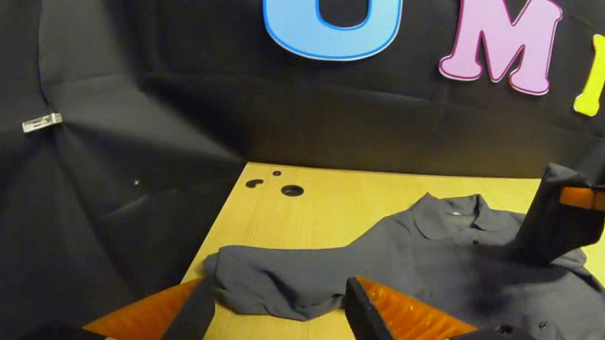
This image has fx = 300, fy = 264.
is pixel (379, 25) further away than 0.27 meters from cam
yes

